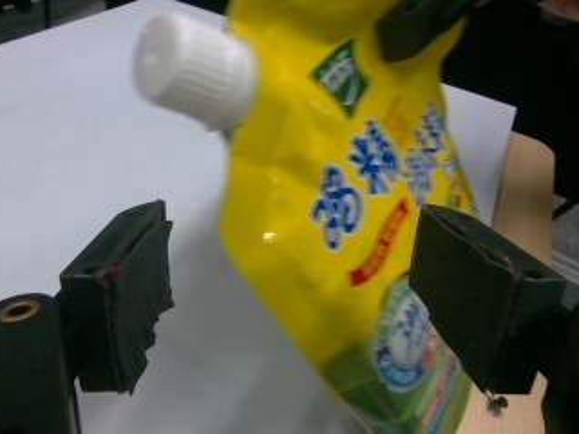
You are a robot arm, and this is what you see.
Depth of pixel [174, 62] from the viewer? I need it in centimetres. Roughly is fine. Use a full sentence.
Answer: The distance from the camera to pixel [174, 62] is 9 centimetres.
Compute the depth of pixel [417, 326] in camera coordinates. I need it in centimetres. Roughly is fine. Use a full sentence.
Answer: From where the picture was taken, pixel [417, 326] is about 14 centimetres away.
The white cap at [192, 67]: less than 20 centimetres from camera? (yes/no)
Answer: yes
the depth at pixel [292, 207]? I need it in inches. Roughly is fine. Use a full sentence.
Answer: Pixel [292, 207] is at a depth of 4 inches.
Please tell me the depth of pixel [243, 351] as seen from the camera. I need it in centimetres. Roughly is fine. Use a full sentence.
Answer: The camera sees pixel [243, 351] at a depth of 20 centimetres.
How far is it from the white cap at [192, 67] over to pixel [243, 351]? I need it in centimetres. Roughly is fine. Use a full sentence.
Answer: distance from the white cap at [192, 67] to pixel [243, 351] is roughly 15 centimetres
